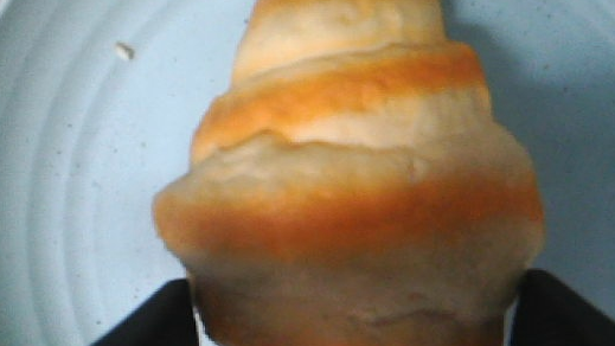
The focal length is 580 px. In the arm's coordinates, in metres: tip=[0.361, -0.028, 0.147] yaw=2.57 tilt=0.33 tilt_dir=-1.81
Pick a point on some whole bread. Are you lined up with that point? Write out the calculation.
Whole bread: pixel (352, 220)
Spot straight below the gripper: (364, 318)
Offset right in the picture ≈ 0.000 m
Offset up in the picture ≈ 0.021 m
Picture right, in the arm's axes = (cos(yaw), sin(yaw)) = (cos(2.57), sin(2.57)) = (-0.841, 0.541)
Picture up, in the arm's axes = (-sin(yaw), cos(yaw)) = (-0.541, -0.841)
Move = offset right * picture right + offset up * picture up = 0.000 * (-0.841, 0.541) + 0.021 * (-0.541, -0.841) = (-0.011, -0.018) m
Goal = tip + move = (0.361, -0.028) + (-0.011, -0.018) = (0.350, -0.046) m
Length of the move = sqrt((-0.011)^2 + (-0.018)^2) = 0.021 m
Lined up (within 0.02 m)? 0.021 >= 0.02, so no
